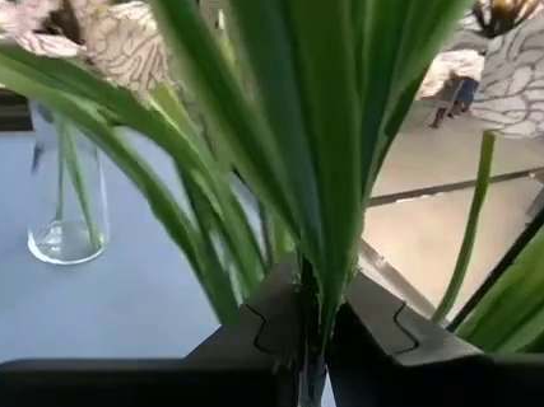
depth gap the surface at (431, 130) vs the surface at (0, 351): 10.8 ft
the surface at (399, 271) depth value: 6.1 ft
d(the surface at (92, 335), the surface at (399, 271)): 5.7 ft
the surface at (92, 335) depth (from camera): 0.9 ft
